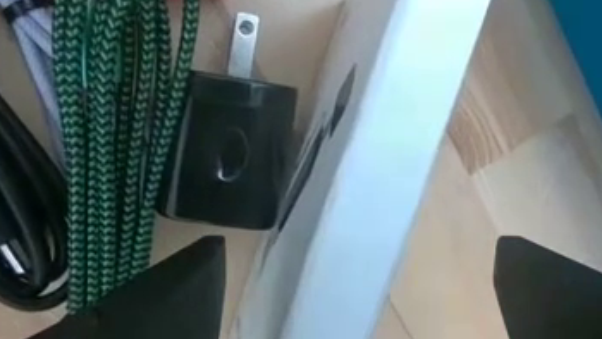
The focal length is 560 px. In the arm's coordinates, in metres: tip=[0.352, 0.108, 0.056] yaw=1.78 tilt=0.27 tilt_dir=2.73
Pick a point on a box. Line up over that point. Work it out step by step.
Box: at (360, 174)
Going straight down, the gripper lands at: (364, 256)
Error right in the picture ≈ -0.004 m
Error up in the picture ≈ 0.018 m
Picture right, in the arm's axes = (cos(yaw), sin(yaw)) = (cos(1.78), sin(1.78)) = (-0.208, 0.978)
Picture up, in the arm's axes = (-sin(yaw), cos(yaw)) = (-0.978, -0.208)
Move = error right × picture right + error up × picture up = -0.004 × (-0.208, 0.978) + 0.018 × (-0.978, -0.208) = (-0.017, -0.008) m
New position = tip + move = (0.352, 0.108) + (-0.017, -0.008) = (0.335, 0.100) m
Length of the move = √((-0.017)² + (-0.008)²) = 0.019 m
Already lined up (within 0.02 m)? 0.019 < 0.02, so yes
